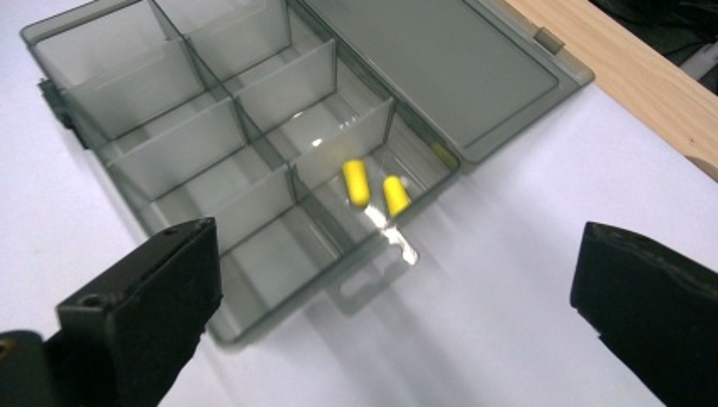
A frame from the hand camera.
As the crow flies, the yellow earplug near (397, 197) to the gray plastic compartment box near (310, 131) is 7 centimetres.
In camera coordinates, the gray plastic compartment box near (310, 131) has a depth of 22 centimetres.
